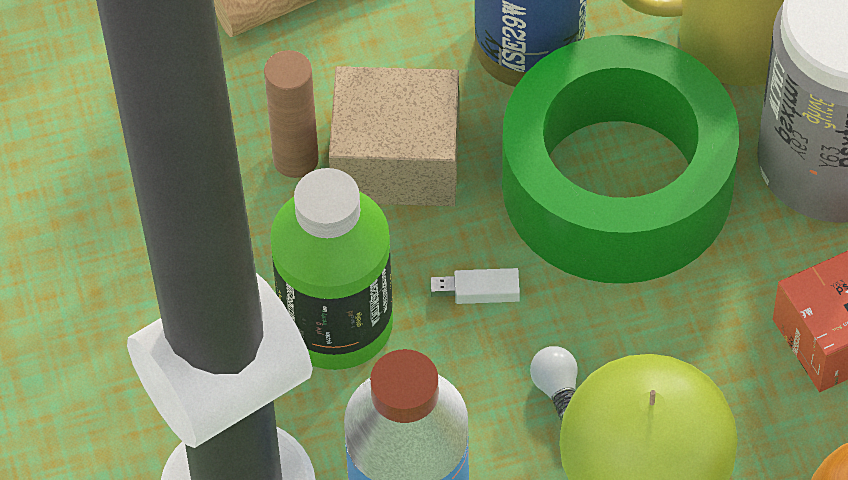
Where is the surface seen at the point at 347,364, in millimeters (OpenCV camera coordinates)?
(-37, 60, 1575)

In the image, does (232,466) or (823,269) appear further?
(823,269)

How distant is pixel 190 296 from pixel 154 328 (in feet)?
0.217

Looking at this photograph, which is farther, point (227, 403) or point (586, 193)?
point (586, 193)

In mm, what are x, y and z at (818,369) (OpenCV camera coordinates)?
(188, 62, 1554)

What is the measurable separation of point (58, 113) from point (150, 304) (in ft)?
0.408

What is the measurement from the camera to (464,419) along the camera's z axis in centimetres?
145.9

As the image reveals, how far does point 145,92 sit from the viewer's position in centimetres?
121.2

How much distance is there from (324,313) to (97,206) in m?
0.160

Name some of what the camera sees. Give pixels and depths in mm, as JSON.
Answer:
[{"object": "box", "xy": [397, 133], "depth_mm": 1598}, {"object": "bottle", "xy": [334, 269], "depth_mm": 1507}]

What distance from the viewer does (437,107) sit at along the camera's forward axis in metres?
1.605

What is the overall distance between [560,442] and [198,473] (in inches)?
6.74

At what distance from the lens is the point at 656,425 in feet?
4.840

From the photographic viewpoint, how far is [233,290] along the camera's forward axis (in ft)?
4.373

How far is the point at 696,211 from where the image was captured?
1566 millimetres

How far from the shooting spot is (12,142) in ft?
5.413

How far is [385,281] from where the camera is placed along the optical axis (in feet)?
5.051

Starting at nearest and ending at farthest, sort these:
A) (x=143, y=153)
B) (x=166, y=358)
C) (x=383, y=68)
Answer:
(x=143, y=153), (x=166, y=358), (x=383, y=68)
